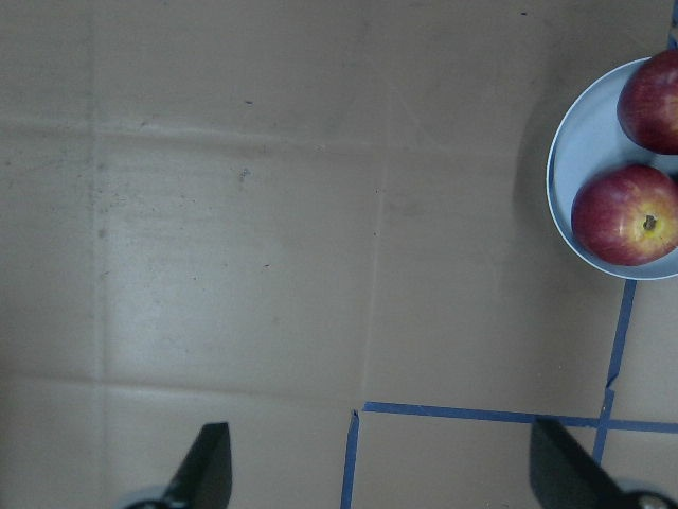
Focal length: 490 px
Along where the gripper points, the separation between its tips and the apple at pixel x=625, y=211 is 21.2 cm.
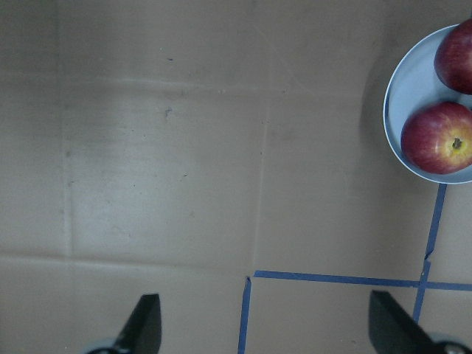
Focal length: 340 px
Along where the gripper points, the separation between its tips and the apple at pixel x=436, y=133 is 20.5 cm.
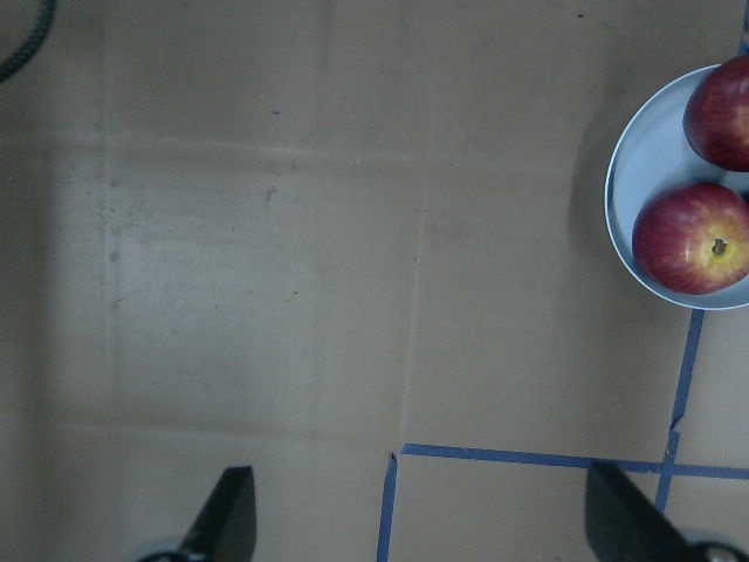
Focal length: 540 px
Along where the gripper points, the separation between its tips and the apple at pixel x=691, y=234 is 21.2 cm.
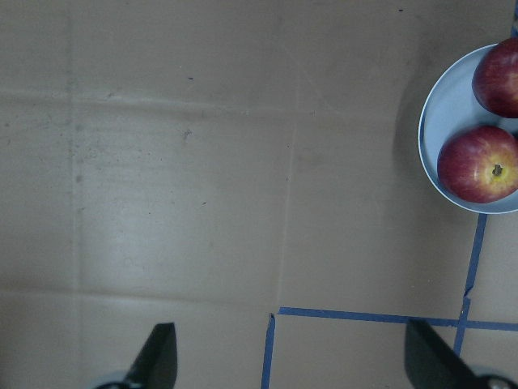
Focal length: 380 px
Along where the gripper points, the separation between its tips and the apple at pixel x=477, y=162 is 21.2 cm.
